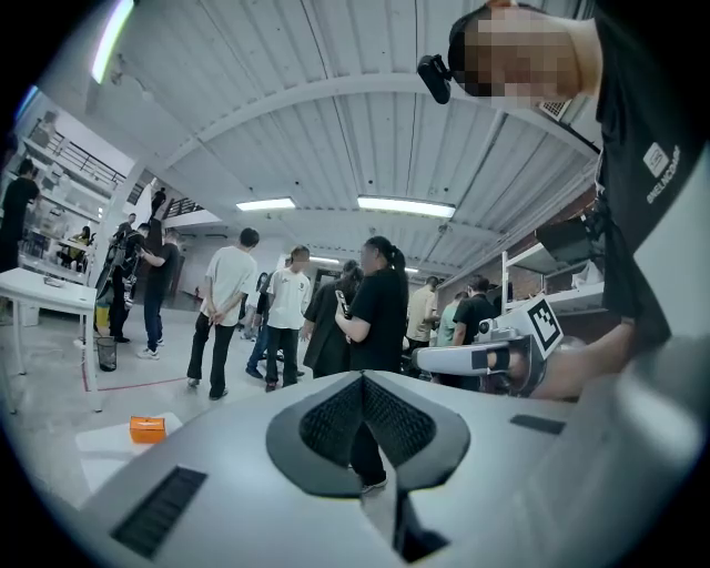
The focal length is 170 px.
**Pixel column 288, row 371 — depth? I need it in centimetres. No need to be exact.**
175

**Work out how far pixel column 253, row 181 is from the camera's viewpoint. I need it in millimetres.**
2215

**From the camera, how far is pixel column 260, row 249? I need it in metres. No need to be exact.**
4.23

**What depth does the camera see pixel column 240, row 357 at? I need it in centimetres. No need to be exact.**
222

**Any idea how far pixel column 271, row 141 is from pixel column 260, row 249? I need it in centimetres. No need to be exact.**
330

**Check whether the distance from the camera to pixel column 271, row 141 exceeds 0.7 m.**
Yes

